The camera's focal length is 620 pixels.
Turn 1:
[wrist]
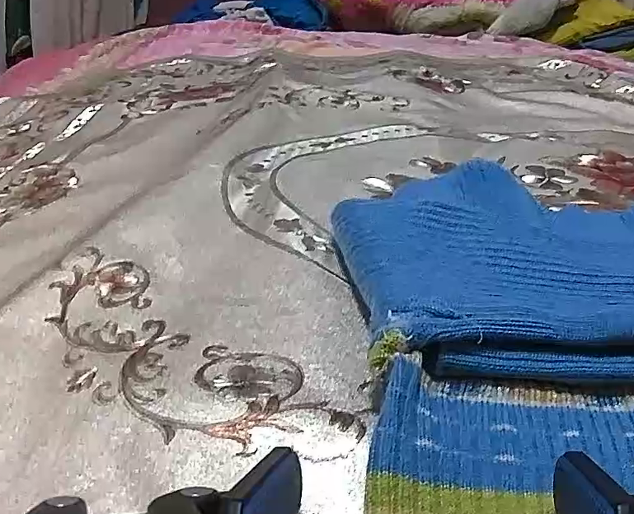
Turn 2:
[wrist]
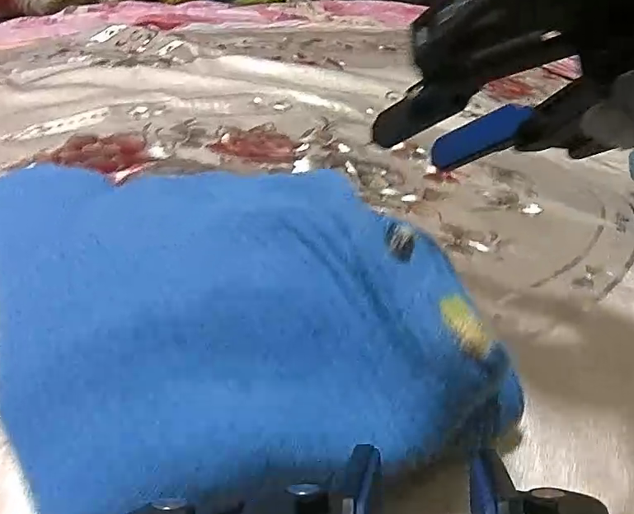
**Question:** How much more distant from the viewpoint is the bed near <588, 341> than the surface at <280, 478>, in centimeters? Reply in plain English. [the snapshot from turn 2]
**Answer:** From the camera, the bed near <588, 341> is more distant than the surface at <280, 478> by 12 cm.

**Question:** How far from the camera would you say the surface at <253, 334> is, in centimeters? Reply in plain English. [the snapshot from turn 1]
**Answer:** The distance between the lens and the surface at <253, 334> is 24 cm.

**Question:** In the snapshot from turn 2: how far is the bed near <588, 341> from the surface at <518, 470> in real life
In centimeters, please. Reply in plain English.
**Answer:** Measured in 3D, the distance from the surface at <518, 470> to the bed near <588, 341> is 10 cm.

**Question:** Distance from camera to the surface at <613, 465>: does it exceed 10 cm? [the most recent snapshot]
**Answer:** Yes.

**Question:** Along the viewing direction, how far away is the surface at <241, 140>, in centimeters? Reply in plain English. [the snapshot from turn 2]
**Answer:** As far as I can tell, the surface at <241, 140> is 48 cm from the camera.

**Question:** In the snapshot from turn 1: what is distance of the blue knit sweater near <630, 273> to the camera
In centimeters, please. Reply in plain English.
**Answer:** The distance from the camera to the blue knit sweater near <630, 273> is 24 cm.

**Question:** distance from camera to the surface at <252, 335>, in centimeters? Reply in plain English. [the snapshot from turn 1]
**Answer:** From where the picture was taken, the surface at <252, 335> is about 24 cm away.

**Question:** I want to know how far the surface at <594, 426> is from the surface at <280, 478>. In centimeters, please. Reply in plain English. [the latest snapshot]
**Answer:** A string stretched from the surface at <594, 426> to the surface at <280, 478> would measure 15 cm.

